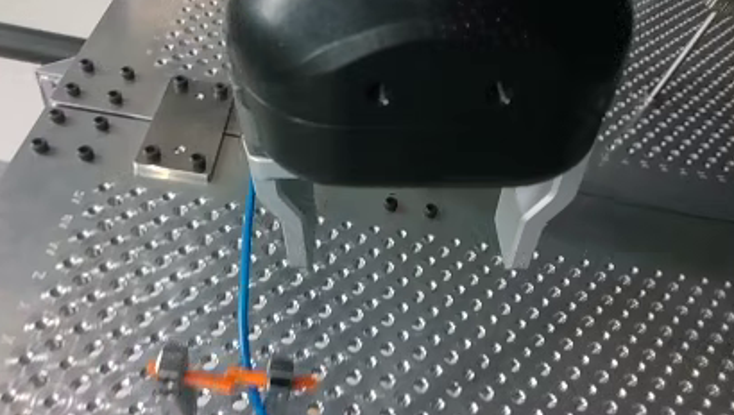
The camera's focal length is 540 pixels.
What's the depth to point (x=462, y=233)? Answer in a sentence. Measured from the camera, point (x=462, y=233) is 39.7 cm away.
What's the depth to point (x=523, y=313)? Answer in a sentence. Measured from the camera, point (x=523, y=313) is 36.2 cm away.
What's the depth to point (x=371, y=235)? Answer in a sentence. Measured from the camera, point (x=371, y=235) is 37.8 cm away.
What's the depth to point (x=688, y=245)? Answer in a sentence. Measured from the camera, point (x=688, y=245) is 43.9 cm away.
What's the depth to point (x=183, y=102)? Answer in a sentence. Measured from the camera, point (x=183, y=102) is 41.8 cm away.
